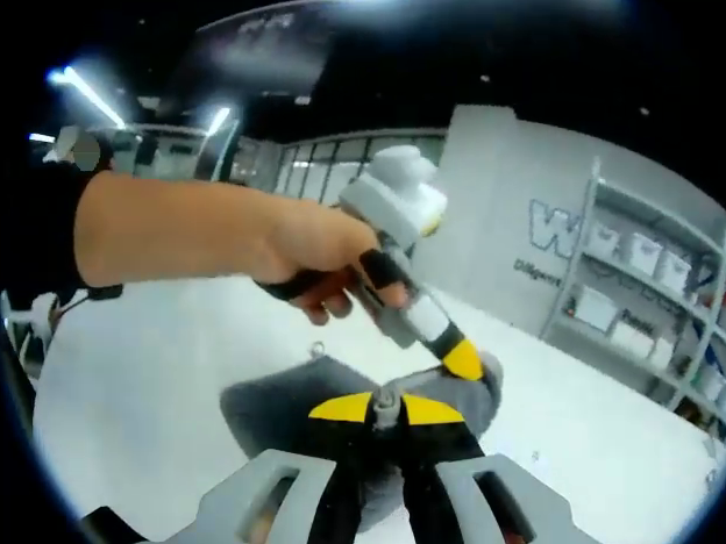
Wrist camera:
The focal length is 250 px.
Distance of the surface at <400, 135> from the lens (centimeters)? 372.1 cm
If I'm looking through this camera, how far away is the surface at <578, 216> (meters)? 1.645 m
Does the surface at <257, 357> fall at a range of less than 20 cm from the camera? no
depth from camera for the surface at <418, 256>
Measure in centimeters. 276.1 cm
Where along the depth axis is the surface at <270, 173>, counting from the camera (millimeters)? 5868 mm
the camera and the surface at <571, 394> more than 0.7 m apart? no
